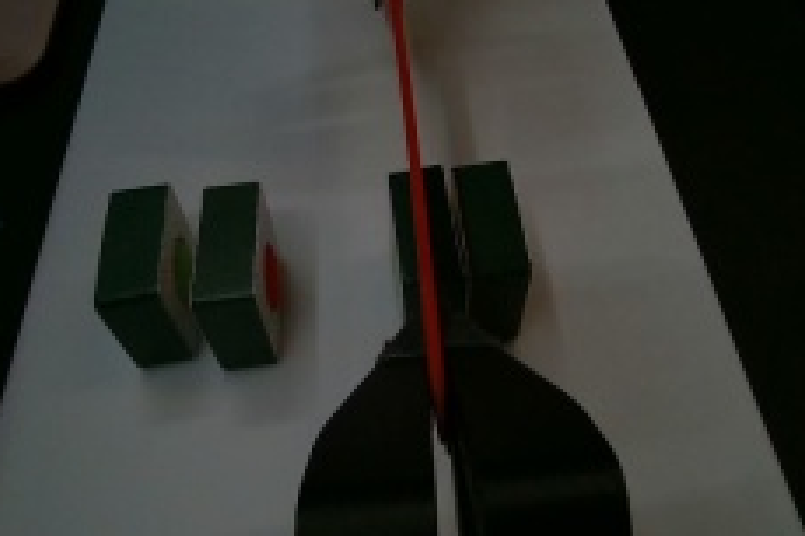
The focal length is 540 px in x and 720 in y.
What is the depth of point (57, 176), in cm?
23.4
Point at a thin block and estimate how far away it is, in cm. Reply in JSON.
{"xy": [498, 268], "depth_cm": 16.4}
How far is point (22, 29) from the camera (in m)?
0.274
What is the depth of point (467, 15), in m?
0.264
